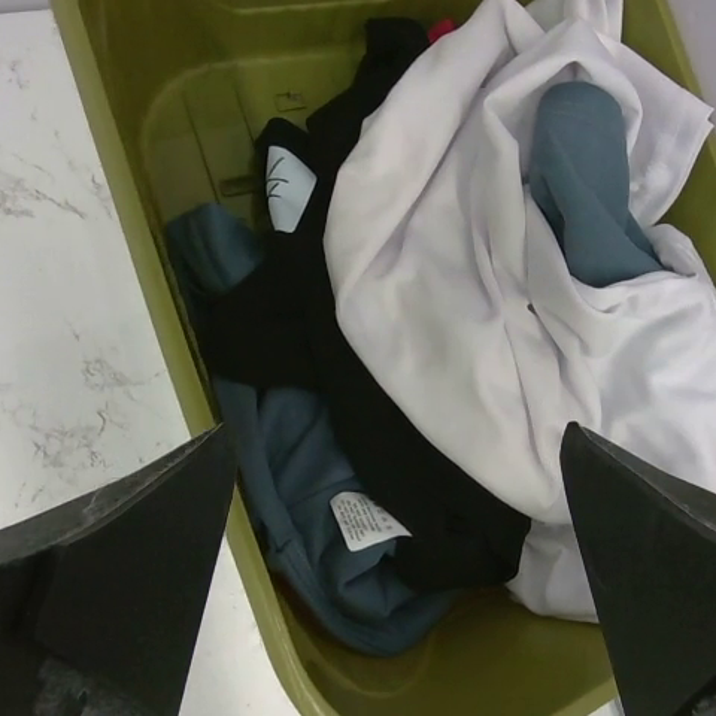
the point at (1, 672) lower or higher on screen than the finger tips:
lower
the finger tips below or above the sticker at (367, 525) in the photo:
above
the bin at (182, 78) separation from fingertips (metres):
0.294
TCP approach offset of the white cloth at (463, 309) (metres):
0.119
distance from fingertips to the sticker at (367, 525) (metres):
0.123
